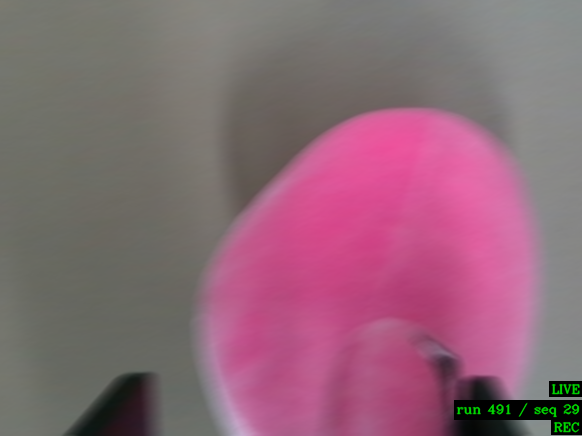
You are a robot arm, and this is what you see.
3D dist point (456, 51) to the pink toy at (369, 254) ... 0.139 metres
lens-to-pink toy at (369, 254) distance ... 0.172 metres
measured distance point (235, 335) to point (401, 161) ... 0.080 metres
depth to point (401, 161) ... 0.190 metres
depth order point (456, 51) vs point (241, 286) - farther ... Point (456, 51)
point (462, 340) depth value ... 0.167 metres
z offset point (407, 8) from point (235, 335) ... 0.074 metres
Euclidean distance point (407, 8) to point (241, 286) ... 0.157 metres
